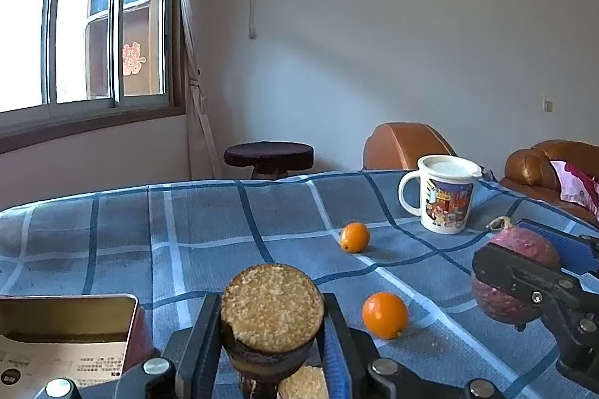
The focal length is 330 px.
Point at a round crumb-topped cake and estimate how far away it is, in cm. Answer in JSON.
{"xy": [270, 303], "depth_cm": 10.5}
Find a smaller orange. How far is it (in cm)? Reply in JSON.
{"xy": [385, 311], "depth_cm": 24.0}
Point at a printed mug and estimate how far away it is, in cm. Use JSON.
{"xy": [448, 179], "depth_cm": 39.7}
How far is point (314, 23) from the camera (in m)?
2.23
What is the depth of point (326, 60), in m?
2.32
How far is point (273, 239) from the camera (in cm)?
41.6
